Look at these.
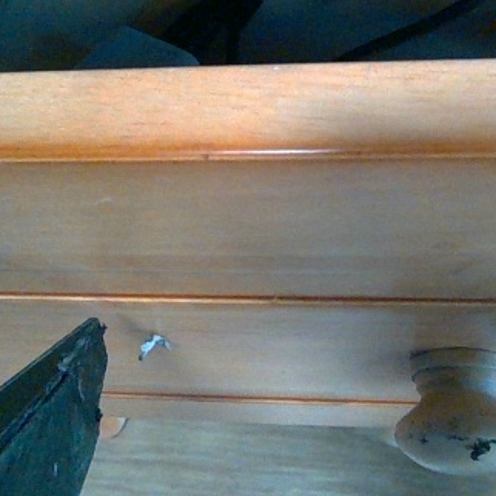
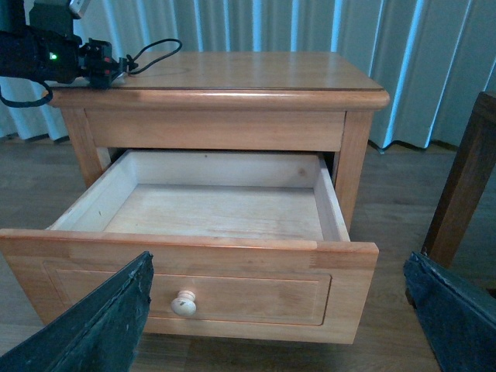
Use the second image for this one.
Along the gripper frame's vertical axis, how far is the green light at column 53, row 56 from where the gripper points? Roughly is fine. up by 1 inch
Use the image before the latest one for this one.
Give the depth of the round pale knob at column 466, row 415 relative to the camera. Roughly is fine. 4 inches
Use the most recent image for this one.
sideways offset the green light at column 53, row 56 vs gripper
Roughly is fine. left by 10 inches
